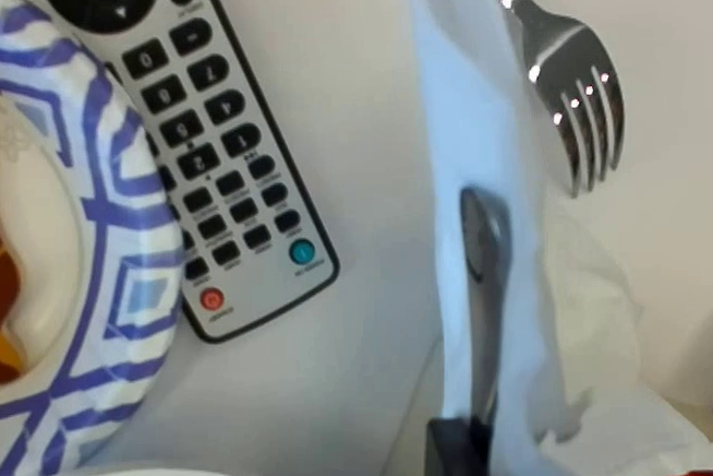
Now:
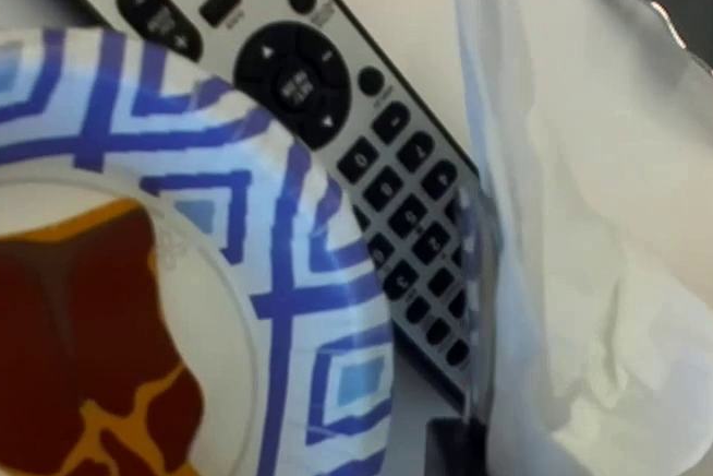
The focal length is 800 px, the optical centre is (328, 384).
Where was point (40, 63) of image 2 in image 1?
out of view
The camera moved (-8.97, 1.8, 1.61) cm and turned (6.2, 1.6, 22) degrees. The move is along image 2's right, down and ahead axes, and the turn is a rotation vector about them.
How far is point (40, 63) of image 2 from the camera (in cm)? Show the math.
Match in image 1: out of view, so can't triangulate
Estimated depth ≈ 16.6 cm
